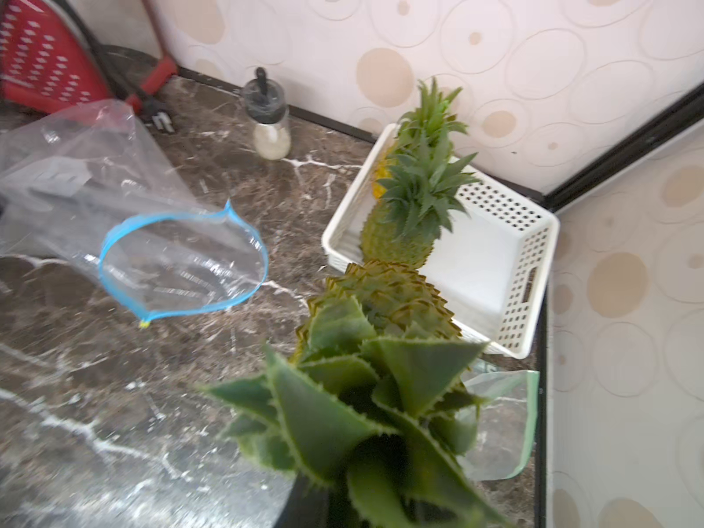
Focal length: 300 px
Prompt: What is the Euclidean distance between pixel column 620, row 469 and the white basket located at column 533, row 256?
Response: 30.9 cm

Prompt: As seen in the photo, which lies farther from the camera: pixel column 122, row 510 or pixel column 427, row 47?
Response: pixel column 427, row 47

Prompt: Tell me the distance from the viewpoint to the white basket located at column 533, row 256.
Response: 50.9 cm

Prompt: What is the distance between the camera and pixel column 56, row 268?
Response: 44.9 cm

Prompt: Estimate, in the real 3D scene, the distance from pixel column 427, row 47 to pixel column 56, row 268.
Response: 62.8 cm

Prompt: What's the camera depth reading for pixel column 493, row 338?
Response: 49.7 cm

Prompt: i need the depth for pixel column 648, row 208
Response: 44.0 cm

